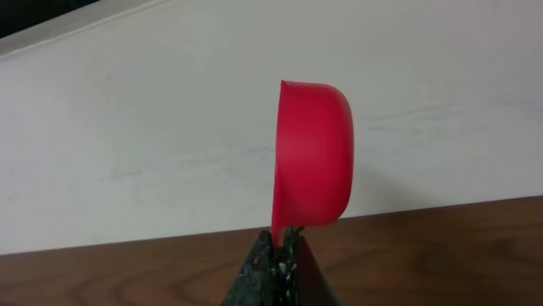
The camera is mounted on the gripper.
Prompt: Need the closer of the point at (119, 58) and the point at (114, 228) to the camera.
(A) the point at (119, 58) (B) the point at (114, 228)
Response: A

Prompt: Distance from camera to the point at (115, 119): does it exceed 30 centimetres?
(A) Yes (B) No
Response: A

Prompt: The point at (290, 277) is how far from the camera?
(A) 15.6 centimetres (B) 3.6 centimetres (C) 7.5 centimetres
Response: C

